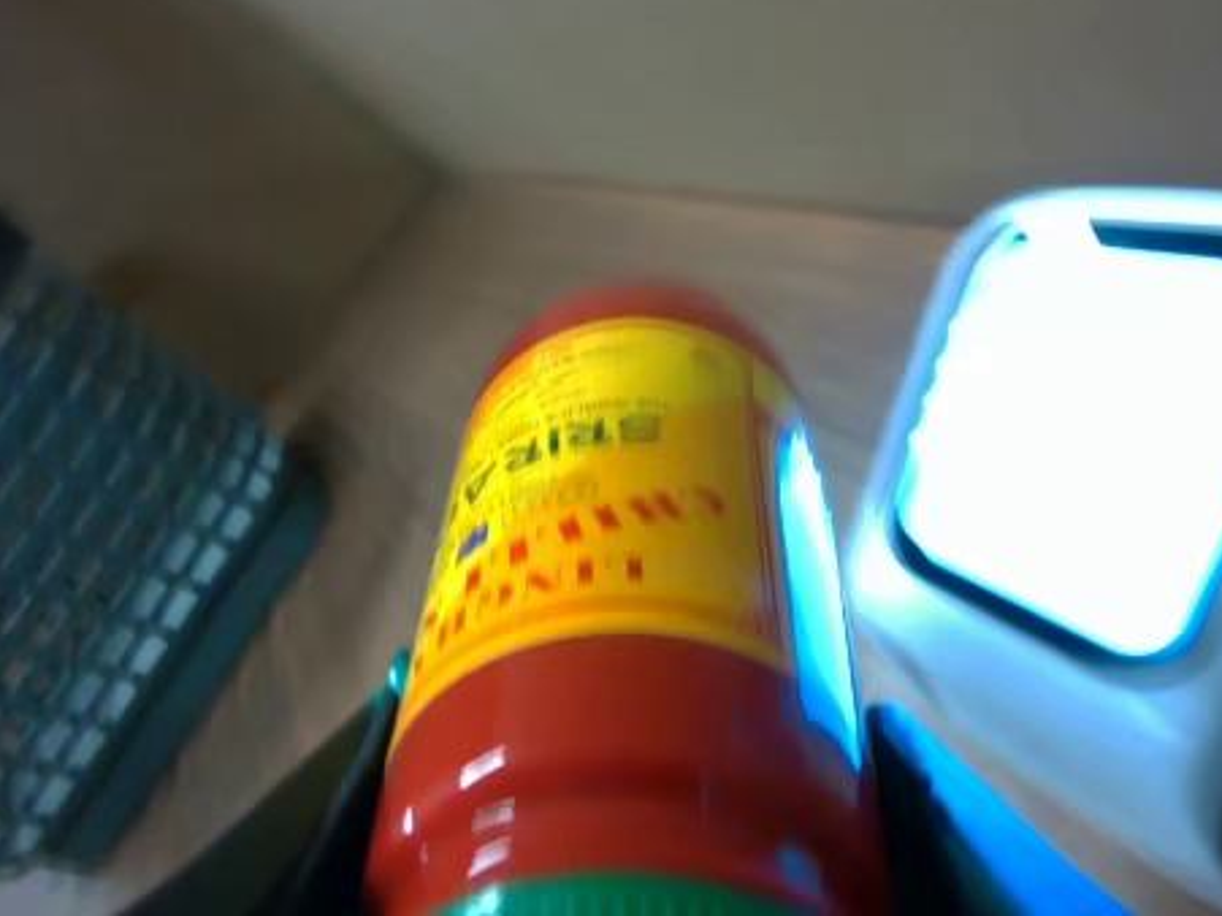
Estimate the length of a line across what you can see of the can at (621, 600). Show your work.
Actual size: about 4.3 cm
Edges: (426, 600), (841, 600)
Size in the image = 841 - 426 = 415 px
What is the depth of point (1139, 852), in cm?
19.6
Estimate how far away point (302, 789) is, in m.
0.072
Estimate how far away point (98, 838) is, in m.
0.602
